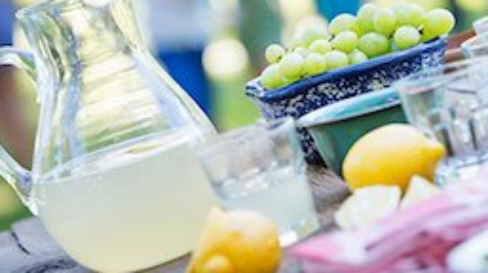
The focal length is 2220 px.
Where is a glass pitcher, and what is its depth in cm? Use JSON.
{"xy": [103, 135], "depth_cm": 180.1}
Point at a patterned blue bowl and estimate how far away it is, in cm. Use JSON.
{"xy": [342, 86], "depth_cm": 189.0}
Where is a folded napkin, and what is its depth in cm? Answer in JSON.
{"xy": [418, 241], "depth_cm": 145.2}
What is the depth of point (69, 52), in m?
1.814
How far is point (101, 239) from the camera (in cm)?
176.2
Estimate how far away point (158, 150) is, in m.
1.765
